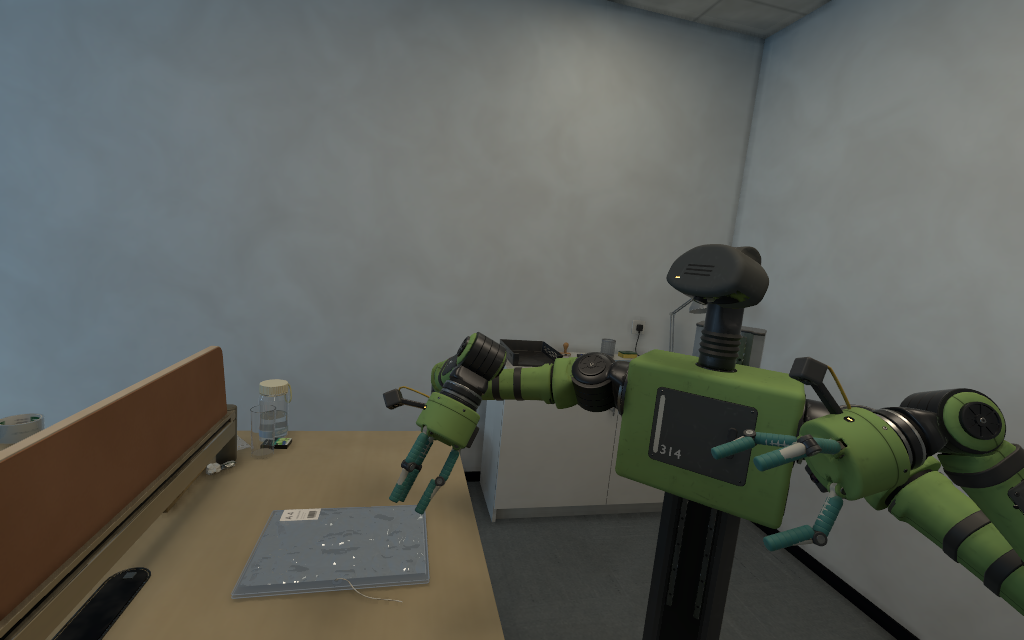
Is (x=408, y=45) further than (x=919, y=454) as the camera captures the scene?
Yes

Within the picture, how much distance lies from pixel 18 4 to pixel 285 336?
169.7 centimetres

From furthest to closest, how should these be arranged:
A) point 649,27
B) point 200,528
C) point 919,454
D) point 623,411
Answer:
point 649,27
point 200,528
point 623,411
point 919,454

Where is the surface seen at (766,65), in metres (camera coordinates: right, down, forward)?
(1.463, -1.463, 2.571)

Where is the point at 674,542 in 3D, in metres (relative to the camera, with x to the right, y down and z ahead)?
(0.353, 0.483, 0.972)

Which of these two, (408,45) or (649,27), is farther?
(649,27)

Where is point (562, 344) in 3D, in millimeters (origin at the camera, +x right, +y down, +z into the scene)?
(295, 143, 2616)

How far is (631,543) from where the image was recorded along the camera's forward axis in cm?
217.5

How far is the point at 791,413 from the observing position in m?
0.679

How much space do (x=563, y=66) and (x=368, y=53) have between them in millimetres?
988

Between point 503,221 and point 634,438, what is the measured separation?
1.800m

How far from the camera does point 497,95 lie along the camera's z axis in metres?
2.316

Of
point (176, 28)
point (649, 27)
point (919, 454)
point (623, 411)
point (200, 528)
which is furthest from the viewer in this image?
point (649, 27)

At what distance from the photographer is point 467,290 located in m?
2.443

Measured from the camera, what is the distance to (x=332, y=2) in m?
2.088

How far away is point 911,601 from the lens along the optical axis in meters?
1.700

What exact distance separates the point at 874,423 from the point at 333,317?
7.444 ft

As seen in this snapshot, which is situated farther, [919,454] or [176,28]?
[176,28]

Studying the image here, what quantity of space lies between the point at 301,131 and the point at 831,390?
109.20 inches

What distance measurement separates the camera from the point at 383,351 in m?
2.395

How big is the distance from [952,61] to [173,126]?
10.512ft

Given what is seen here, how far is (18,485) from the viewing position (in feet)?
1.640

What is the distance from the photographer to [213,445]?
1.002 metres
